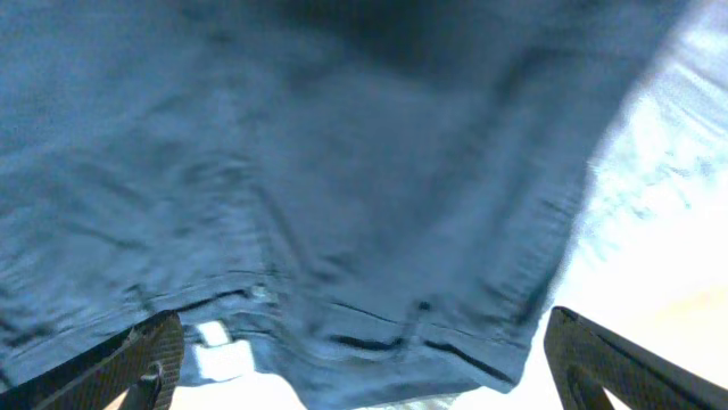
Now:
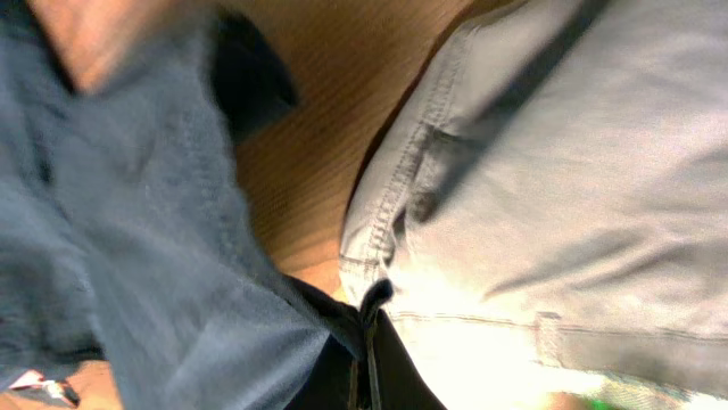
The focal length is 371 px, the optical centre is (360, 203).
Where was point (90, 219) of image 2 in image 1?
out of view
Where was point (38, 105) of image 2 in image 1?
out of view
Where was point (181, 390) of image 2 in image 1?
out of view
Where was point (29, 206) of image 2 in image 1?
out of view
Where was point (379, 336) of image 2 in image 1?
on the gripper
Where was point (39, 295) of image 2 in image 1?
out of view
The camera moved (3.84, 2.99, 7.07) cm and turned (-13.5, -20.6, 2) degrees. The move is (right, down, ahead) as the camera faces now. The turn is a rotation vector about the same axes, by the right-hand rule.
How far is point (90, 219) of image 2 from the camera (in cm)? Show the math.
Match in image 1: out of view, so can't triangulate
Depth by eye ≈ 24.3 cm
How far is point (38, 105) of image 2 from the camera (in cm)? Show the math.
Match in image 1: out of view, so can't triangulate
Depth by eye ≈ 24.4 cm
